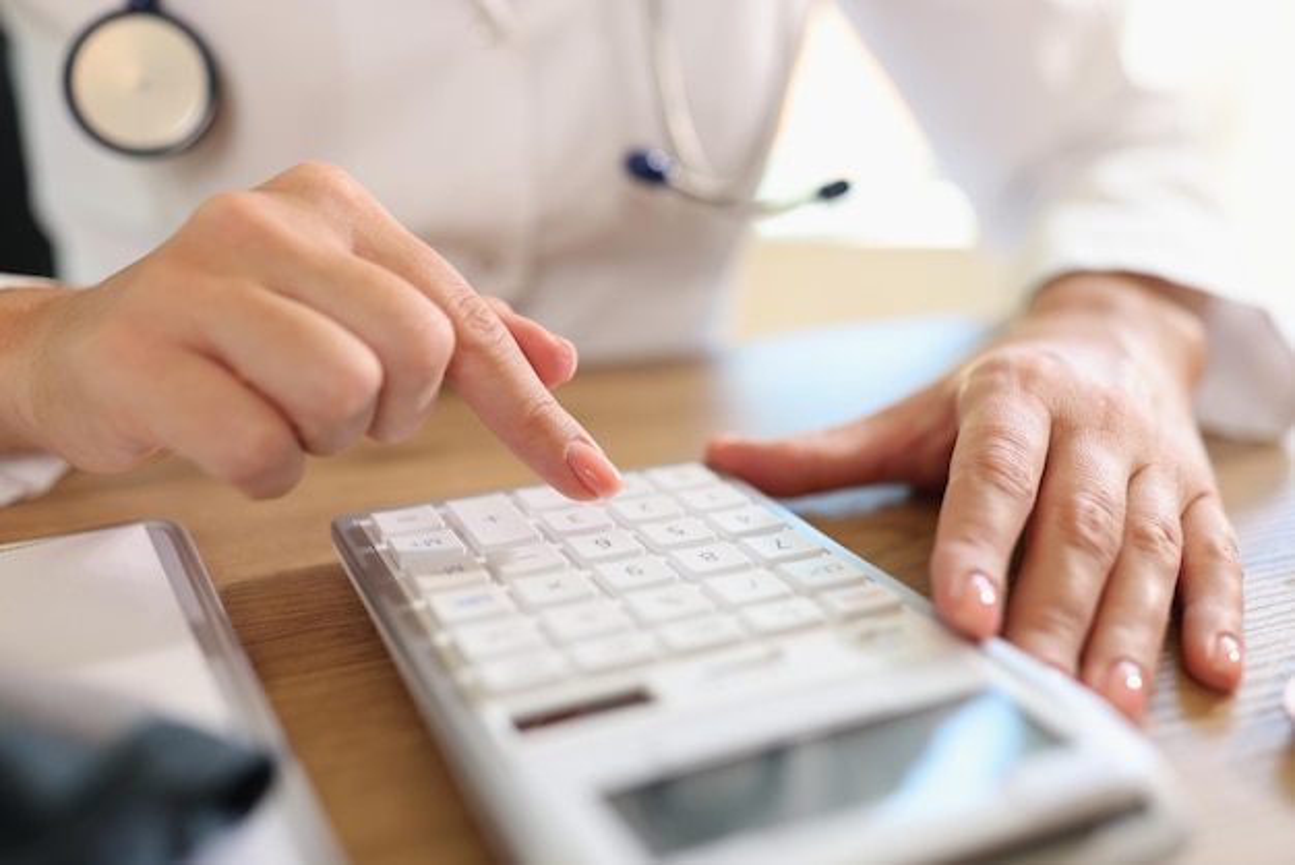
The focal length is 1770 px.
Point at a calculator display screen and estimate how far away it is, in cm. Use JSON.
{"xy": [840, 774], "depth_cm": 28.4}
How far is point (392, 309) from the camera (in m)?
0.336
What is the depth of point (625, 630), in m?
0.320
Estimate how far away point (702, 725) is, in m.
0.293
